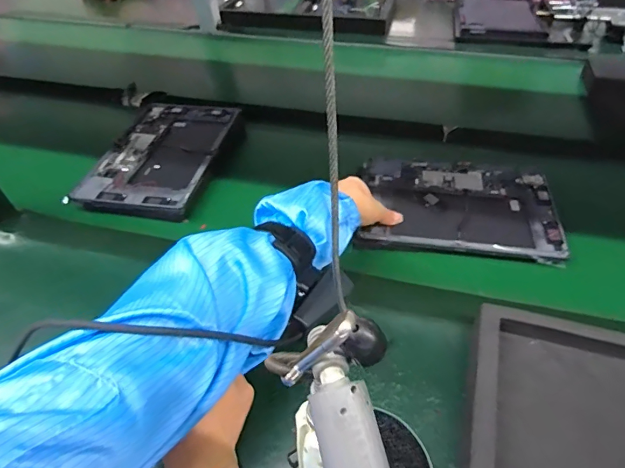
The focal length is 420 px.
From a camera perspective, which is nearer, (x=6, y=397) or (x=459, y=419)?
(x=6, y=397)

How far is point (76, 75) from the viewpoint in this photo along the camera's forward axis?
1022 mm

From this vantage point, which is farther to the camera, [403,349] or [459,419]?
[403,349]

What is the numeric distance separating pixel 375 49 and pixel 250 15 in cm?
34.1

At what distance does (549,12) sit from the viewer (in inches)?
38.06

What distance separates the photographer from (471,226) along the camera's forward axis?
537mm

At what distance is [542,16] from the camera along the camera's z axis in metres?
0.980

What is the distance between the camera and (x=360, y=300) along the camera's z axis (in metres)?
0.479

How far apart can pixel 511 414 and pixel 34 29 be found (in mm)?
1380

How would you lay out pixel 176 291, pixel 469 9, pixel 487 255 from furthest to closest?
pixel 469 9
pixel 487 255
pixel 176 291

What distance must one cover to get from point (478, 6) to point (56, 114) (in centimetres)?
103.1

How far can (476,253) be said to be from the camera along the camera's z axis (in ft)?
1.682

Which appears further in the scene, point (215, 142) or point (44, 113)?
point (44, 113)

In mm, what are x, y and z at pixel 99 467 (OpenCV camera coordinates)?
(-113, 124, 238)

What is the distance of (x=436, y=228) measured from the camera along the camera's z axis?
54.0 cm

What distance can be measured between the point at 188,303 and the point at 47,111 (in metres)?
0.780

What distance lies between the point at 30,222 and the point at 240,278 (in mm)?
420

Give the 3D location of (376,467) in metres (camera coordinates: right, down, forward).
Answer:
(0.019, 0.069, 0.128)

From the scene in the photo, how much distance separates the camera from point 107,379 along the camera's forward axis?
24.6 centimetres

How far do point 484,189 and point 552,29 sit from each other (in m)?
0.638

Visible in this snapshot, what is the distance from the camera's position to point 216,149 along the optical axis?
0.654 meters

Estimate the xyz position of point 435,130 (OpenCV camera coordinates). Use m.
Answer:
(0.211, -0.177, 0.707)

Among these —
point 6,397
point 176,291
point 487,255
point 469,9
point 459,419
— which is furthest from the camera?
point 469,9
